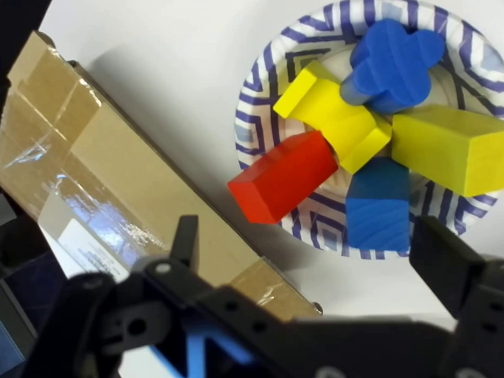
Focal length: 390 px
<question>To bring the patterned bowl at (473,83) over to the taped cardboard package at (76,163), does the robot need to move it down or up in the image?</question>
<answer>down</answer>
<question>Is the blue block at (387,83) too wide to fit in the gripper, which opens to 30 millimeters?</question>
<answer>yes</answer>
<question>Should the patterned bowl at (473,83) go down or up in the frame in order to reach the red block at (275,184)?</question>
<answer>down</answer>
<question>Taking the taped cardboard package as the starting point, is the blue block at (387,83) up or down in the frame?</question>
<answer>up</answer>
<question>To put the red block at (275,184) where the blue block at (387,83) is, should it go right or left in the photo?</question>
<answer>right</answer>
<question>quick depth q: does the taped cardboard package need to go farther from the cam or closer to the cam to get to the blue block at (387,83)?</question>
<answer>closer</answer>
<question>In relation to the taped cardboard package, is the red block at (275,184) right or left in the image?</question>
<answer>right</answer>
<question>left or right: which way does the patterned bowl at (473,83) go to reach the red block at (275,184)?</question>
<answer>left</answer>
